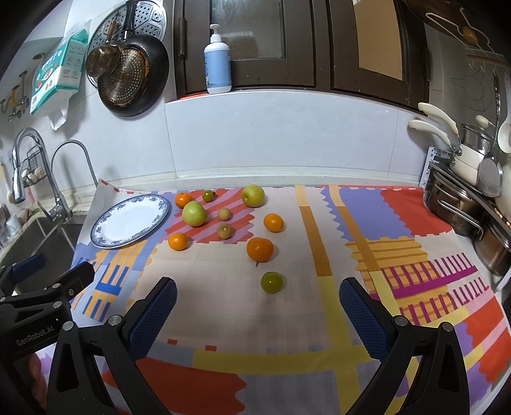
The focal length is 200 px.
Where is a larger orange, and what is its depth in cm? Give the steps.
Location: (259, 248)
Edges: (246, 249), (273, 249)
Size in pixels = 273 - 246 = 27 px
True size: about 4.0 cm
Distance = focal length * true size / size in pixels = 200 * 4.0 / 27 = 29.6 cm
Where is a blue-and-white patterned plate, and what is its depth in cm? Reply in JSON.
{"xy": [128, 221], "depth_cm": 41.0}
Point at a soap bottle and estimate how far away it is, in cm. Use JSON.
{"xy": [217, 58], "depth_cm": 32.3}
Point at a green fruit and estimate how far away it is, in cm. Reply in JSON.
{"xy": [194, 214], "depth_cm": 36.1}
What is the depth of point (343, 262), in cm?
29.2
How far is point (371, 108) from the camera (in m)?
0.365
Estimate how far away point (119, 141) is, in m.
0.427
